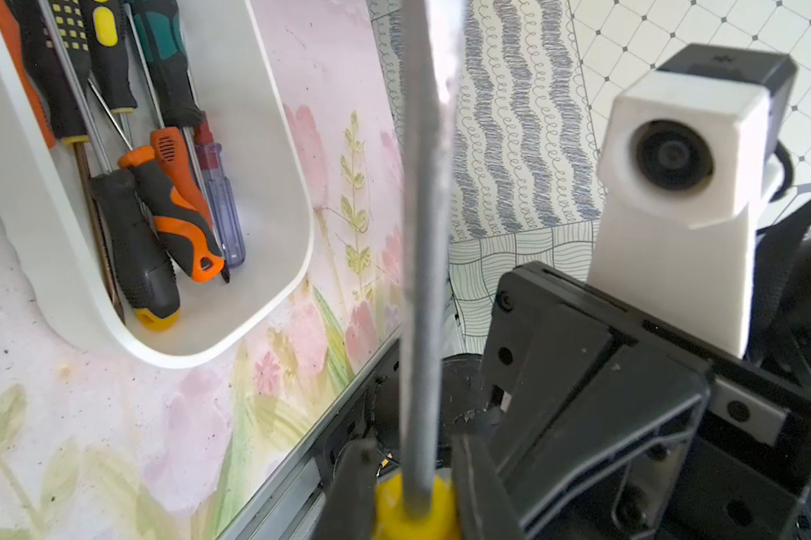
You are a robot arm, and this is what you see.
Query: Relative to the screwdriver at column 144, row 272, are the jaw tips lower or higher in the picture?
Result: In the picture, the jaw tips appear lower than the screwdriver at column 144, row 272.
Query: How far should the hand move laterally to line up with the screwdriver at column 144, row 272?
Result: Around 14.7 cm left.
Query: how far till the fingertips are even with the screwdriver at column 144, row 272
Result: About 15.2 cm, forward only.
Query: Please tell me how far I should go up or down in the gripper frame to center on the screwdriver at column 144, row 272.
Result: The gripper should go 6.1 cm down.
